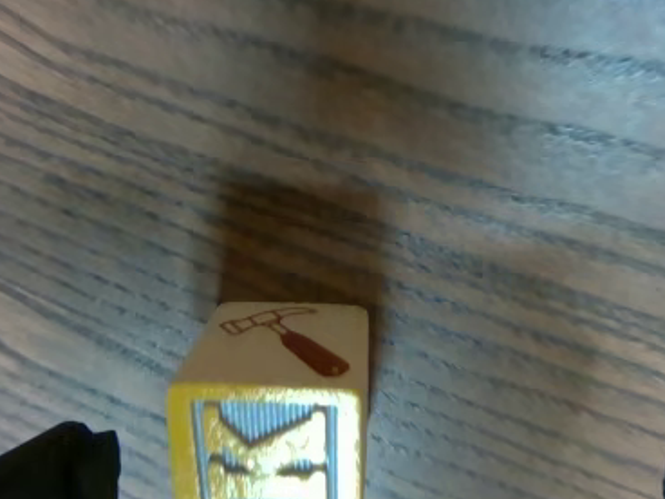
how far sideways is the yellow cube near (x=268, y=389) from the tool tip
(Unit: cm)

left 1.4cm

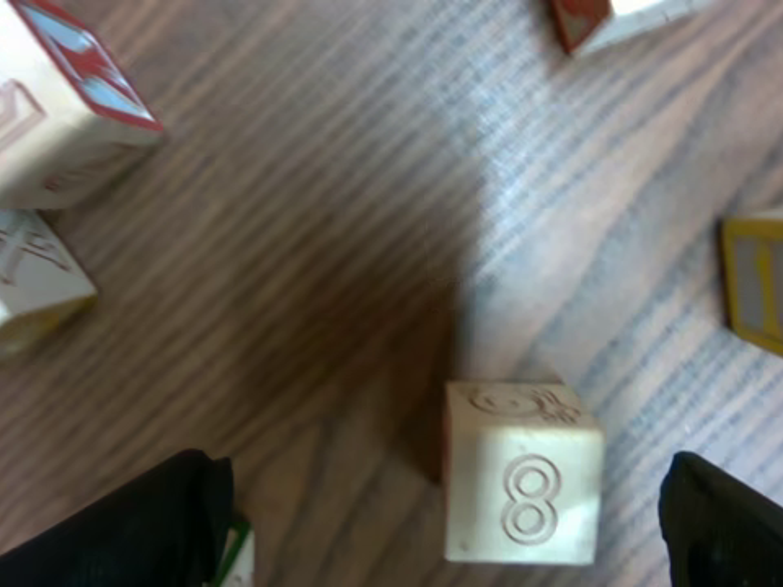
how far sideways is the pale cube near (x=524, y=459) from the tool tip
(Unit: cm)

right 2.0cm

